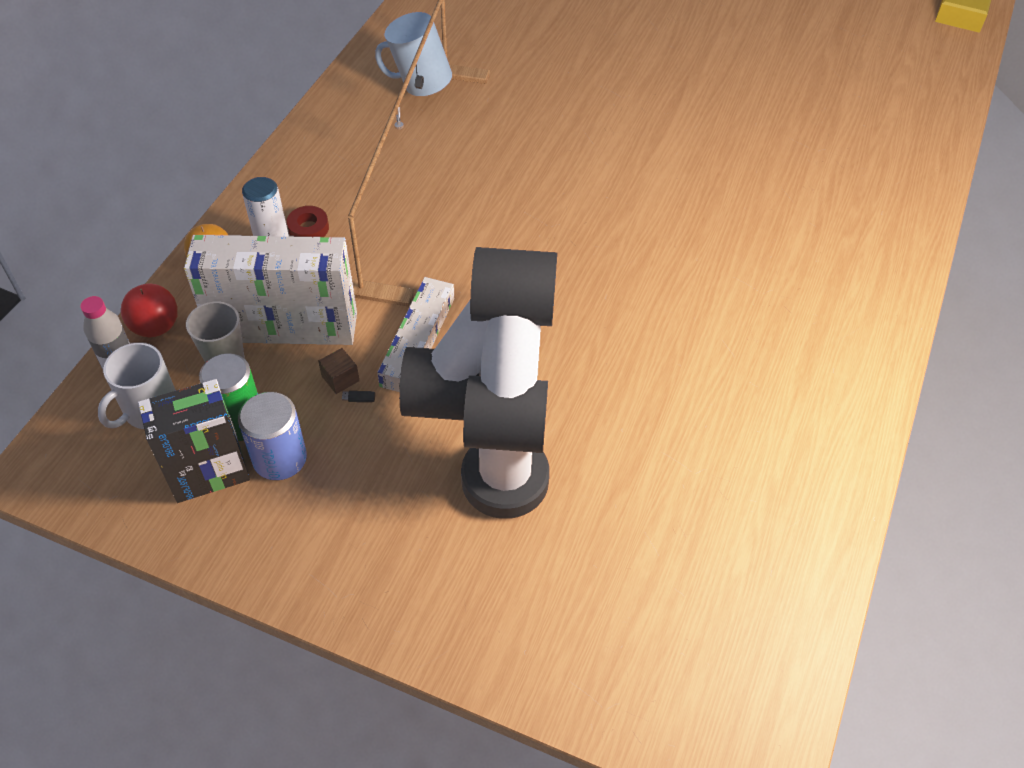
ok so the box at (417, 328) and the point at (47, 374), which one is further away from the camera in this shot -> point at (47, 374)
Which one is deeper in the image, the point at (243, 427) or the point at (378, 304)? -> point at (378, 304)
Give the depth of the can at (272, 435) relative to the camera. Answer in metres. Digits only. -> 1.36
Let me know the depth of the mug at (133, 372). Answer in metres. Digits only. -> 1.50
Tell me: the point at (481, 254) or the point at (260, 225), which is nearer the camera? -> point at (481, 254)
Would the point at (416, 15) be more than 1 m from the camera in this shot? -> yes
